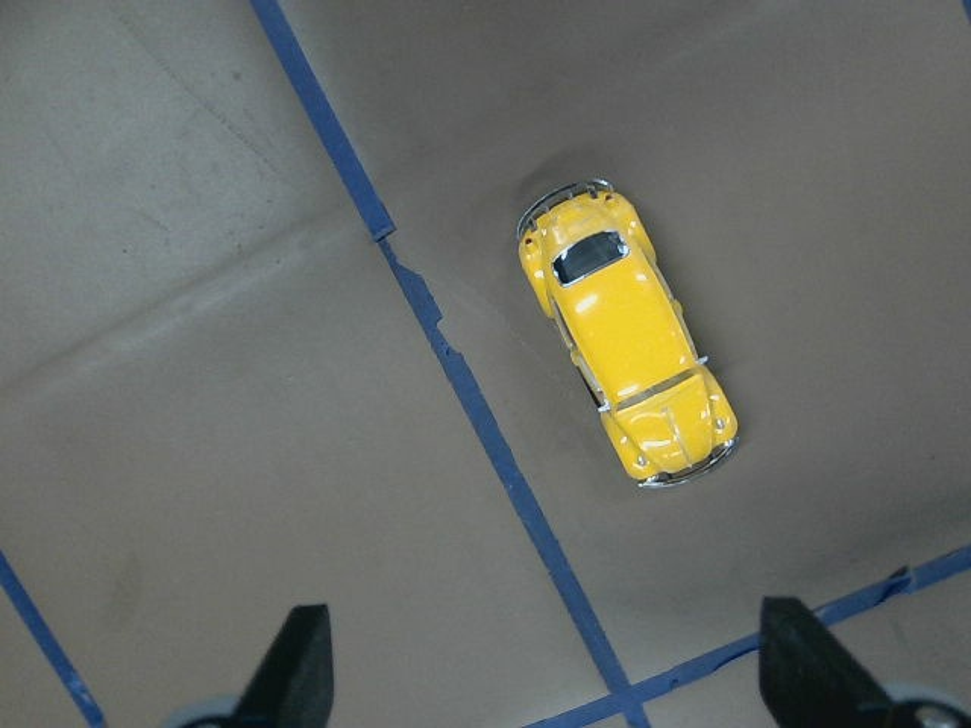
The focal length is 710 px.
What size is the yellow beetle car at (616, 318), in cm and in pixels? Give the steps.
True size ≈ 12.9 cm
Edges: (555, 190), (692, 475)
Size in the image = √((692 − 555)² + (475 − 190)²) = 316 px
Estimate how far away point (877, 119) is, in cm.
27.0
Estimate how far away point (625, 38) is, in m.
0.273
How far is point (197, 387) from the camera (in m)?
0.312
